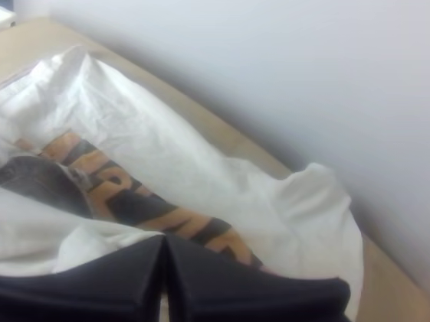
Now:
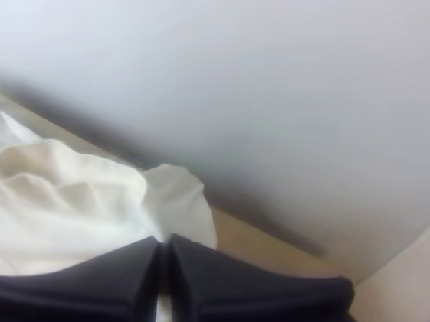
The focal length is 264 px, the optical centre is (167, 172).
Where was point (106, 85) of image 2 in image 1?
[231, 50]
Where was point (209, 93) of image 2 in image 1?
[360, 83]
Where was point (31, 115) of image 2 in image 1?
[140, 70]
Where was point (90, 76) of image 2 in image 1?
[212, 37]
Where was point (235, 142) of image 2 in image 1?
[375, 147]
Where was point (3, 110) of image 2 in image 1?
[102, 60]
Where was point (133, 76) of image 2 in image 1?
[270, 44]
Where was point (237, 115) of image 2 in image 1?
[385, 117]
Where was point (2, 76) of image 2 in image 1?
[94, 29]
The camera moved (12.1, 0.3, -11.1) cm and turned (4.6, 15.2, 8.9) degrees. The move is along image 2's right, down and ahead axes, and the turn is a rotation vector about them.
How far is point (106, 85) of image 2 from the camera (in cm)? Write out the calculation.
In image 1: (231, 50)
Lens distortion: too large to triangulate
Depth: about 65.9 cm
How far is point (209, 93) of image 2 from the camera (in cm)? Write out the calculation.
In image 1: (360, 83)
Lens distortion: too large to triangulate
Depth: about 56.3 cm
